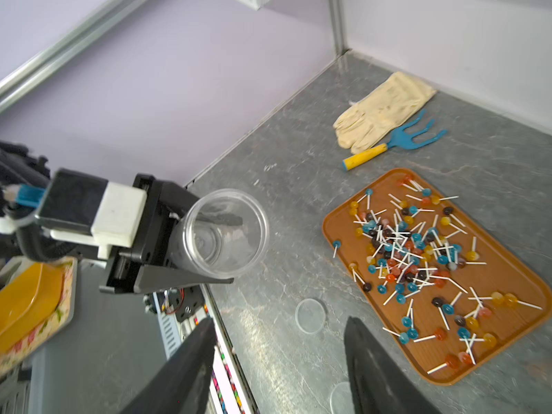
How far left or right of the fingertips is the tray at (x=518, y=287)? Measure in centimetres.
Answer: Approximately 35.9 centimetres right.
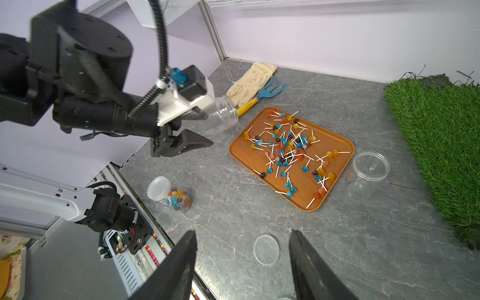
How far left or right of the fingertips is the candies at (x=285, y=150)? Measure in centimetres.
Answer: Approximately 12.7 centimetres right.
